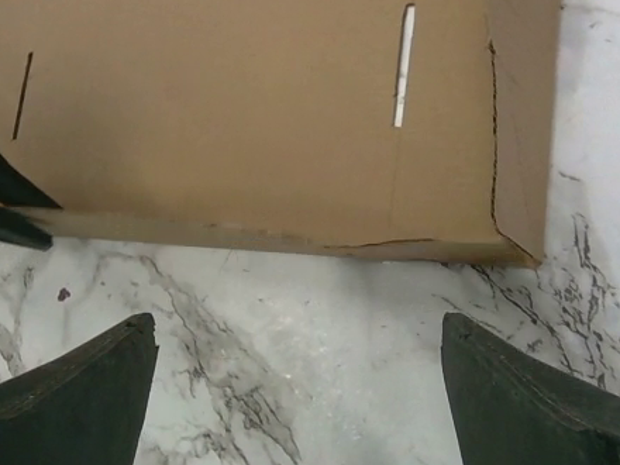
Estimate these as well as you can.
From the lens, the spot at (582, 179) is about 214 mm away.
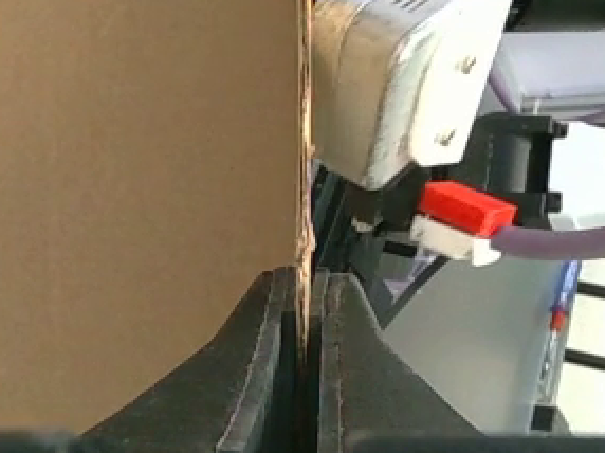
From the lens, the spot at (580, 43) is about 829 mm away.
